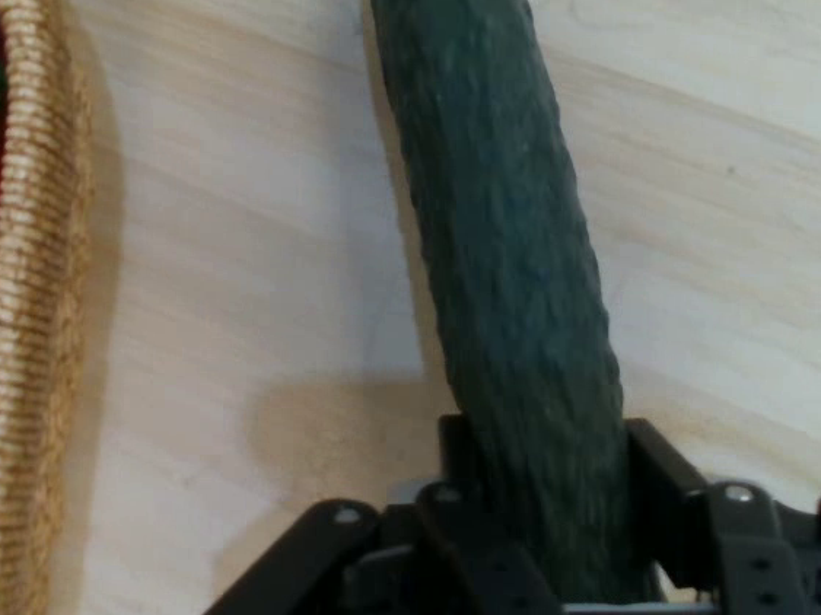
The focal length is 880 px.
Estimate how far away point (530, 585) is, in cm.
10.7
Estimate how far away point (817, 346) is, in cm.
23.0
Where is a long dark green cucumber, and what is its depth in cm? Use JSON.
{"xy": [514, 277], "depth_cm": 16.2}
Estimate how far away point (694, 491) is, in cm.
13.9
